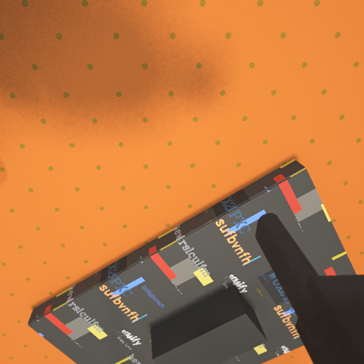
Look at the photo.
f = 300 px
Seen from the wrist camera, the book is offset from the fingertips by 4.9 cm right.
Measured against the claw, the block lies right.
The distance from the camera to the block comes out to 22.2 cm.
